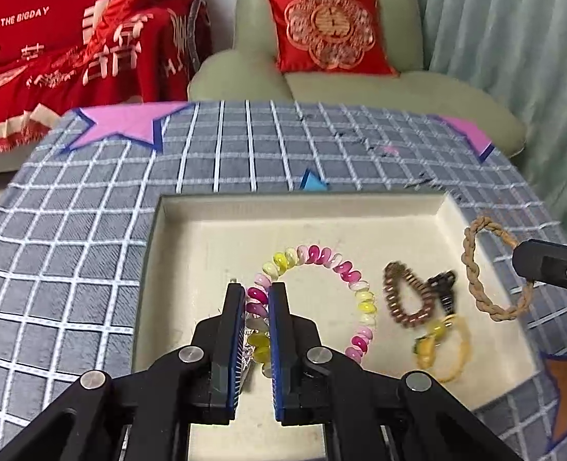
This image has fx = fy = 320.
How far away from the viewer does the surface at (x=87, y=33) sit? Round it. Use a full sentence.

The estimated depth of the surface at (x=87, y=33) from the camera is 100 cm.

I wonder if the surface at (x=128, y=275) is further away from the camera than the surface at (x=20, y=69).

No.

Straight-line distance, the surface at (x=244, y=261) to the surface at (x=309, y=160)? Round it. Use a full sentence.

A string stretched from the surface at (x=244, y=261) to the surface at (x=309, y=160) would measure 17 cm.

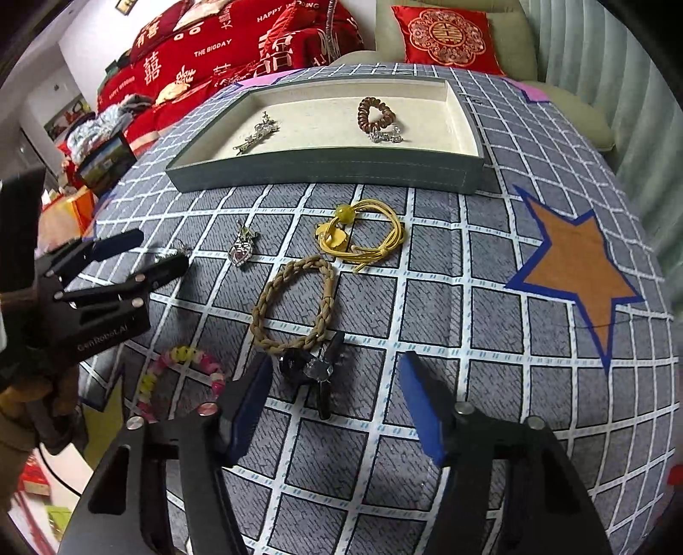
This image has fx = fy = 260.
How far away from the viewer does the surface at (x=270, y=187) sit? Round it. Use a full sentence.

The estimated depth of the surface at (x=270, y=187) from the camera is 21 cm.

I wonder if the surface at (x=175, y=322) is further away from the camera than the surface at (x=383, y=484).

Yes.

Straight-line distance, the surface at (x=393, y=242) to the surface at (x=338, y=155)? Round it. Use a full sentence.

A string stretched from the surface at (x=393, y=242) to the surface at (x=338, y=155) would measure 8 cm.

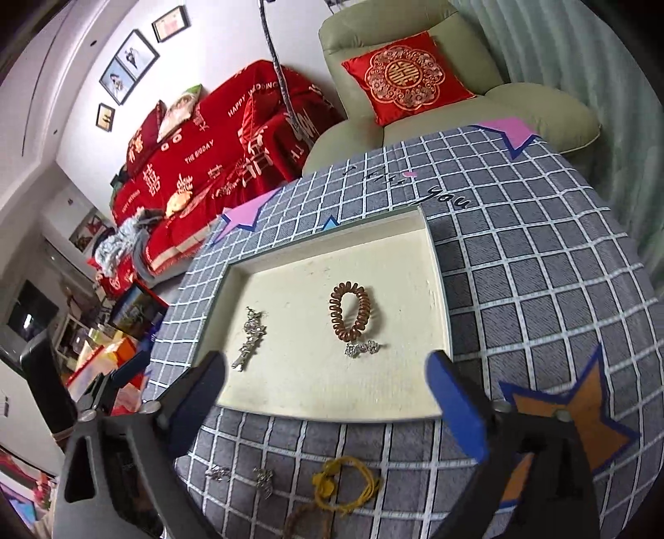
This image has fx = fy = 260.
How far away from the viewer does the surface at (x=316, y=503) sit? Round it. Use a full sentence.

The estimated depth of the surface at (x=316, y=503) from the camera is 15 cm.

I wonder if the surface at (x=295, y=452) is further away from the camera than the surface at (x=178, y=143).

No.

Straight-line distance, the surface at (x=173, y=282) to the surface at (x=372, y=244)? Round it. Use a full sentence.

A string stretched from the surface at (x=173, y=282) to the surface at (x=372, y=244) would measure 194 cm.

